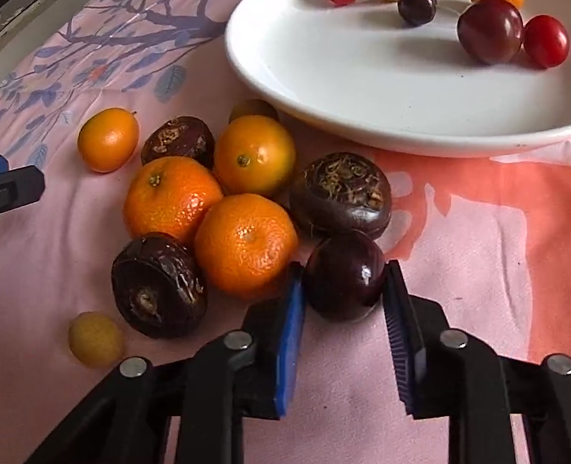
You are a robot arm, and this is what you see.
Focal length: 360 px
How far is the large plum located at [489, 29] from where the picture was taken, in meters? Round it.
0.14
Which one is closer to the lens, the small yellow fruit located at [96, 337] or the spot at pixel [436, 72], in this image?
small yellow fruit located at [96, 337]
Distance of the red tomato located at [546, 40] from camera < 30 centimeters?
Yes.
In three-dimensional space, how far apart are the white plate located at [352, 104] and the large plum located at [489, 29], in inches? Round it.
3
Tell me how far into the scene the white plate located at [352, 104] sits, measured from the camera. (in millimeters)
169
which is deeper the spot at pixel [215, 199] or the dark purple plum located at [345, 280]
spot at pixel [215, 199]
